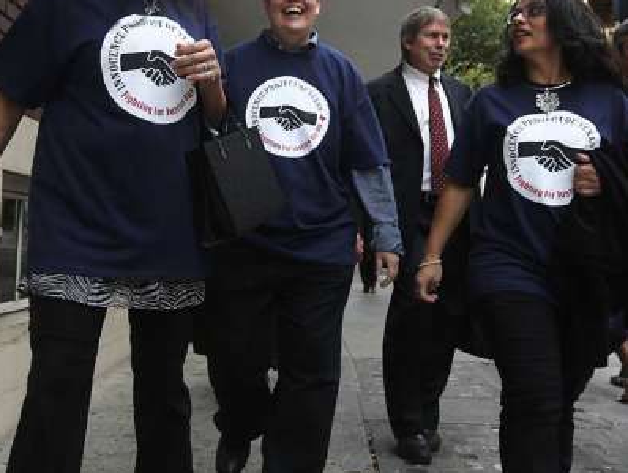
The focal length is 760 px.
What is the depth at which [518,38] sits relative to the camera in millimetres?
2475

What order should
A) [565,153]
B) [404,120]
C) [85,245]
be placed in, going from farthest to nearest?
[404,120], [565,153], [85,245]

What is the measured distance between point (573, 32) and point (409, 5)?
15.5ft

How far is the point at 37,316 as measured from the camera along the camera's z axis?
1934 millimetres

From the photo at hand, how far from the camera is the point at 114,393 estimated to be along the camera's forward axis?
5020mm

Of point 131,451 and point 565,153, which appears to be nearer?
point 565,153

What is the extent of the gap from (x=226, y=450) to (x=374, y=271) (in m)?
0.94

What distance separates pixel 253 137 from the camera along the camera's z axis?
2181mm

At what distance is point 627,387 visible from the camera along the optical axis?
516cm

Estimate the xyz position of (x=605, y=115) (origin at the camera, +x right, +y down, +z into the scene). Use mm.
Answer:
(933, -389, 2385)

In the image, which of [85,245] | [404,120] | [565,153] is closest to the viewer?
[85,245]

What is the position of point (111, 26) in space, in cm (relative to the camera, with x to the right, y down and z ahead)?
(-54, -56, 200)

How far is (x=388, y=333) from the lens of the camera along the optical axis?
374 centimetres

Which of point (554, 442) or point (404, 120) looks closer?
point (554, 442)

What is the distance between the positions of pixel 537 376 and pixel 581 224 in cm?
45

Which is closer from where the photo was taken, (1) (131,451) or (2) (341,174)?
(2) (341,174)

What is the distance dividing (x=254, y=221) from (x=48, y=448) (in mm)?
749

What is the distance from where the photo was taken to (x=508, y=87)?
8.35ft

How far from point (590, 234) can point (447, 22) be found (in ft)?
6.09

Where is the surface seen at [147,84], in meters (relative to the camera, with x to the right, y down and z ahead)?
(-0.44, -0.41, 2.02)

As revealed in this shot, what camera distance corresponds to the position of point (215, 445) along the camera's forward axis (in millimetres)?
3848

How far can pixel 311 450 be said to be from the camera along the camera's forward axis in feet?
8.85

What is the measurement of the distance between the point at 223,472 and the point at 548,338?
156 centimetres
